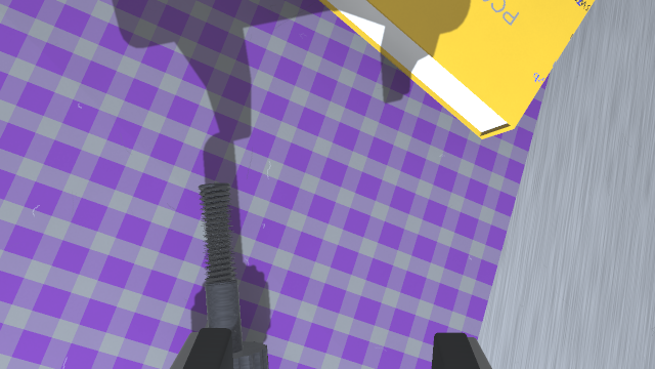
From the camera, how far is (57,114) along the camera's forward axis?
194 mm

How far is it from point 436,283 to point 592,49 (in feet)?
0.474

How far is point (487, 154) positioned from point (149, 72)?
150mm

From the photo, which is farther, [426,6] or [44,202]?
[426,6]

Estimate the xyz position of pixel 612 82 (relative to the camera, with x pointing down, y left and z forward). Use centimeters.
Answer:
(-5.1, -14.4, 26.7)

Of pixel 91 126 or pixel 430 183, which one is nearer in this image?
pixel 91 126

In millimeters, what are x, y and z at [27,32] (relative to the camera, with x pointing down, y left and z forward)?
(-56, 110, 194)

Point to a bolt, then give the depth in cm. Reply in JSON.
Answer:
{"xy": [224, 278], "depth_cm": 18.5}

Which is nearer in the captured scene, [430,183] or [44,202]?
[44,202]

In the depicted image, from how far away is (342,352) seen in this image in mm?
214

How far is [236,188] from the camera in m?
0.209

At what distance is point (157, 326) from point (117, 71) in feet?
0.319

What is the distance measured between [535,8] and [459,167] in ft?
0.247

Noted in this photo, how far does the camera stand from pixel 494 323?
0.235 m

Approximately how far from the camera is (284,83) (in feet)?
0.718

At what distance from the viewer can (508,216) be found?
0.794 feet

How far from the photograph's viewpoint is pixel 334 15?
0.228 metres

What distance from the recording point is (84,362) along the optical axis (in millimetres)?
188
